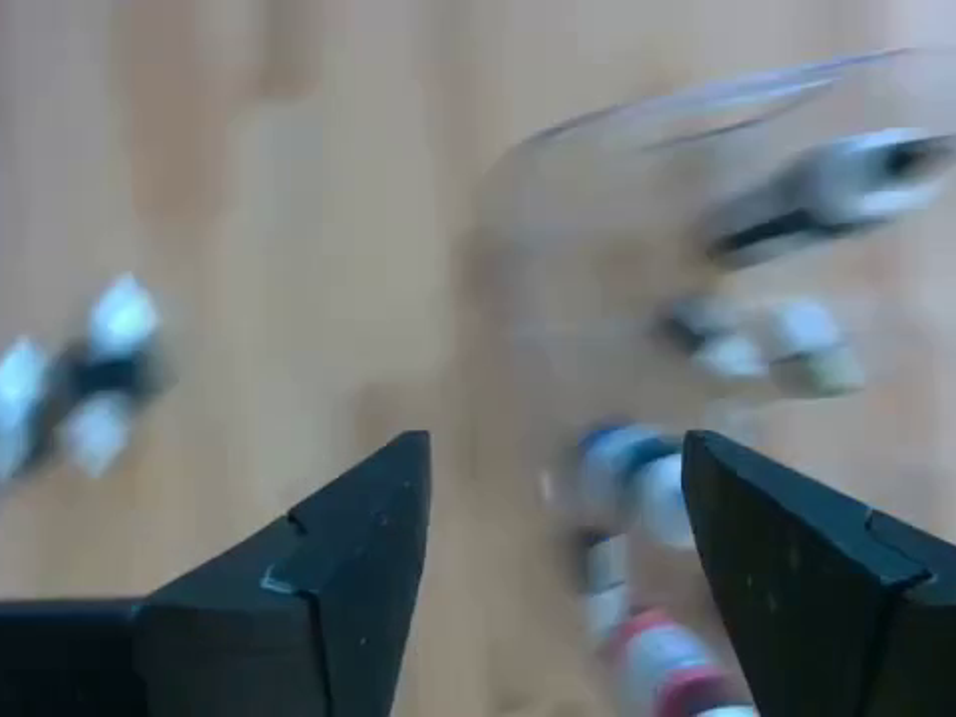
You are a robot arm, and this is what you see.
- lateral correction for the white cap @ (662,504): Right.
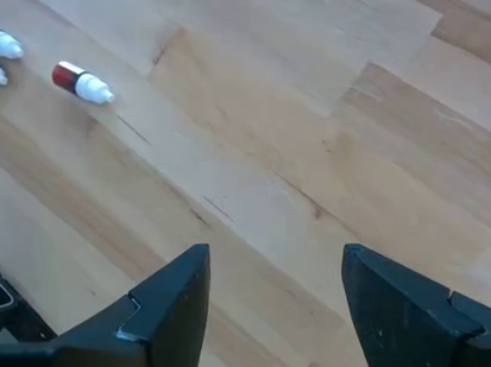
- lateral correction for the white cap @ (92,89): Left.
